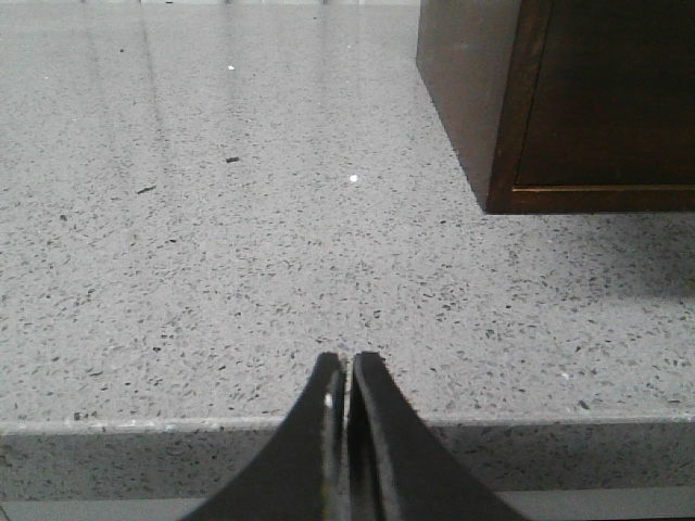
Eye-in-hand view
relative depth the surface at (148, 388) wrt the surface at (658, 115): -5.5 cm
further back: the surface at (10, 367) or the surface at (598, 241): the surface at (598, 241)
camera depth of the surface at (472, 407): 17.3 cm
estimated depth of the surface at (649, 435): 17.2 cm
